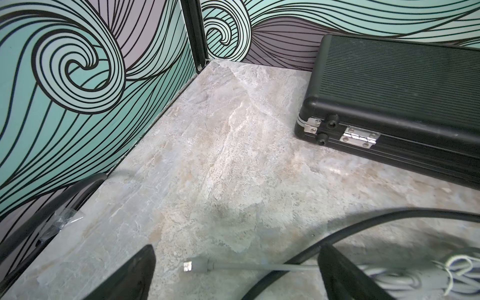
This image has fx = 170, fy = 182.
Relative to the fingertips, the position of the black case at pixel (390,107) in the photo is higher.
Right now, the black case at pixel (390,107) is 21.0 cm from the gripper tips.
